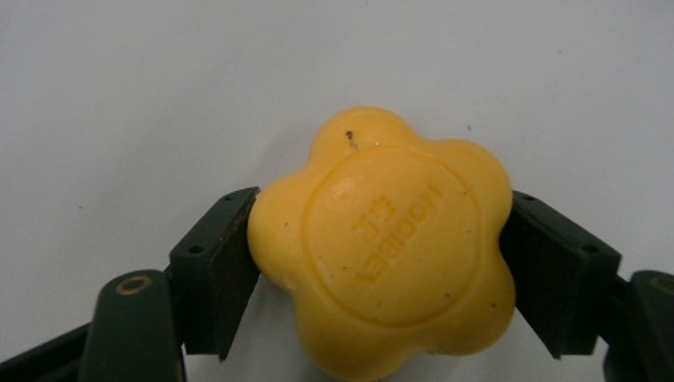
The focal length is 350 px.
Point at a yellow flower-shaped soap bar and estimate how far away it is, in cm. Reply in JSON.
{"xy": [375, 226], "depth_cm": 6.8}
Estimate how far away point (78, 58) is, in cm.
12.3
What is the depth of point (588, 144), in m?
0.12
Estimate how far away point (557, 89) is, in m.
0.12
